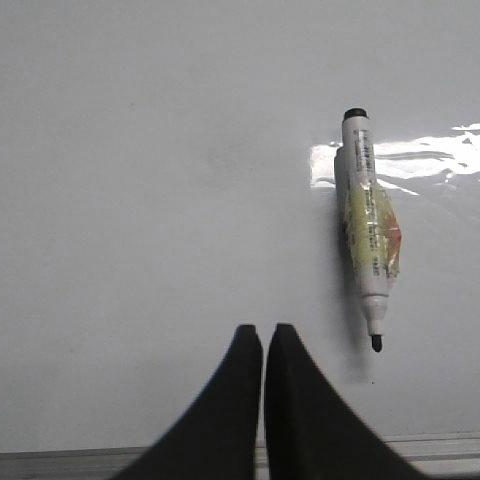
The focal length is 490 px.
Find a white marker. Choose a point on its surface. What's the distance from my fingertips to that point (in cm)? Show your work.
Where the fingertips would meet: at (262, 360), depth ≈ 11.6 cm
White marker: at (374, 235), depth ≈ 24.9 cm
Ahead = object depth - fingertip depth = 24.9 - 11.6 = 13.3 cm
Right of the fingertips ≈ 5.6 cm
Down from the fingertips ≈ -2.5 cm
Total distance = √(ahead² + right² + down²) = √(13.3² + 5.6² + (-2.5)²) = 14.6 cm
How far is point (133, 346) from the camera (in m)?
0.258
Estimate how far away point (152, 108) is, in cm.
30.7
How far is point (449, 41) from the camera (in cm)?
31.3
